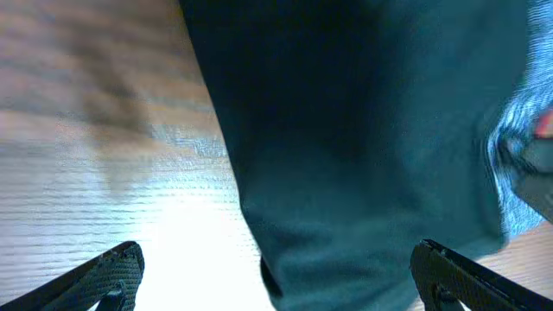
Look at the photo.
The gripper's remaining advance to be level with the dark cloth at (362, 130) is 3.6 in.
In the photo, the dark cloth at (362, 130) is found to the right of the gripper.
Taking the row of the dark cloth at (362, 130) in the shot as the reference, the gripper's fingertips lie below it.
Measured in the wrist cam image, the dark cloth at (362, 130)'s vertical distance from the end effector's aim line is 0.4 in up.
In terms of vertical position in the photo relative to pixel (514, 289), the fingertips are further up.
